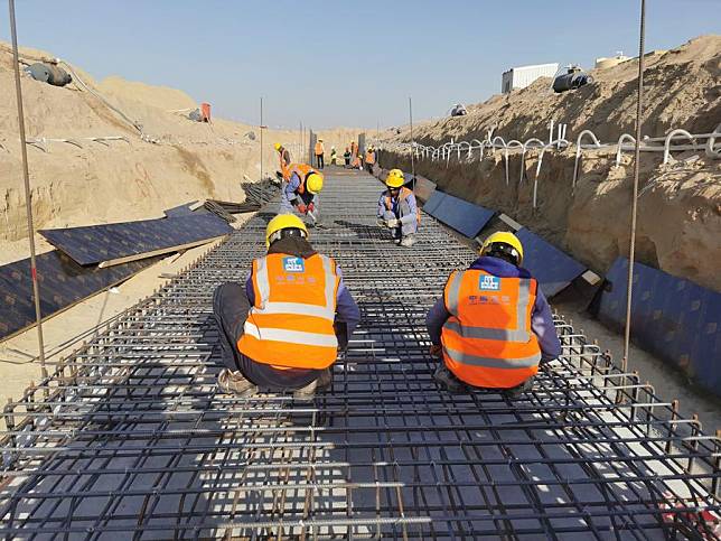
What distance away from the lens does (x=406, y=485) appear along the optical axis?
2.40 meters

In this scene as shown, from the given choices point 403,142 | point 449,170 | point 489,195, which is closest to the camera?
point 489,195

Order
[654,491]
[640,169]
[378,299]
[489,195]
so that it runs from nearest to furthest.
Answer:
[654,491]
[378,299]
[640,169]
[489,195]

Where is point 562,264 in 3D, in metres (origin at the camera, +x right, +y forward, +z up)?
(3.03, 7.64, 0.08)

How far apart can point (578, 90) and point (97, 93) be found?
75.0 feet

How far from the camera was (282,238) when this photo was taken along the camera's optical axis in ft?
11.5

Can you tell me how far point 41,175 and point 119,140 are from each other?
6662 mm

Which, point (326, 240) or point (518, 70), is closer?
point (326, 240)

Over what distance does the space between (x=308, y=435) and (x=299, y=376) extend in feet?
1.58

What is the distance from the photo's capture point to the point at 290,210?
8781 millimetres

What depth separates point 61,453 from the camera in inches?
113

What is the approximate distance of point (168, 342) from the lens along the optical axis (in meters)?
4.27

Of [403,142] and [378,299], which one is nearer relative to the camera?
[378,299]

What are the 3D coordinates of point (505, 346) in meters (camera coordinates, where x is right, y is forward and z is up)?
(0.88, 3.08, -0.46)

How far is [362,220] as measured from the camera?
1034 cm

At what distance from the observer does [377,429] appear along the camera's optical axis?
3.02 metres

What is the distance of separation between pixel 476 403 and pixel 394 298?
7.31 feet

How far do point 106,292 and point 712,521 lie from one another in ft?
26.6

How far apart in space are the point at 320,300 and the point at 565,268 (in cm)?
547

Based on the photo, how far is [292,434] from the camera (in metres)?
3.47

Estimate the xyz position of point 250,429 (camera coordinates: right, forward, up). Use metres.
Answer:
(-0.65, 3.00, -0.93)

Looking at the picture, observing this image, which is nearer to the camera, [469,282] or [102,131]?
[469,282]

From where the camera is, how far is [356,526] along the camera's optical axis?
269 centimetres
